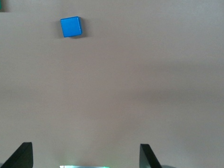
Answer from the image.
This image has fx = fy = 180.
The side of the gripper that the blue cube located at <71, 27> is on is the left.
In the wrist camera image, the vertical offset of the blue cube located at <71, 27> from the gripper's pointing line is 168mm up.
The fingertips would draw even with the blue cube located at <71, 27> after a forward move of 361mm.
